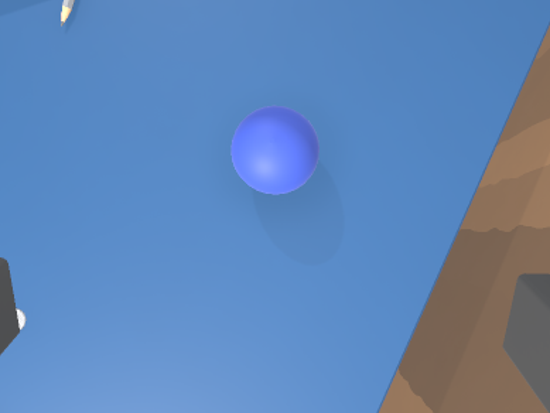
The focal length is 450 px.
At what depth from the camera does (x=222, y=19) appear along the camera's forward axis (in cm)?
38.5

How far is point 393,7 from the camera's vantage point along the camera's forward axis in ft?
1.230

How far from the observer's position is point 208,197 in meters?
0.375

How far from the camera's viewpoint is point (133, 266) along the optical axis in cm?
37.6

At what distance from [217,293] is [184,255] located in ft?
0.134

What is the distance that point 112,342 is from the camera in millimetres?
373

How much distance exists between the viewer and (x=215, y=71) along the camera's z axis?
382 millimetres

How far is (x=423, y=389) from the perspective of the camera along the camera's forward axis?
0.474 m

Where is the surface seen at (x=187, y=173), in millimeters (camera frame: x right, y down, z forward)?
(-74, -29, 378)

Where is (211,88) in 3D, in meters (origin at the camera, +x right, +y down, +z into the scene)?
(-0.055, -0.102, 0.382)

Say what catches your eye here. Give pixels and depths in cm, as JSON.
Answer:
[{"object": "ball", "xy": [275, 150], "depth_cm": 30.7}]

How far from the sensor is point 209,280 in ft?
1.215
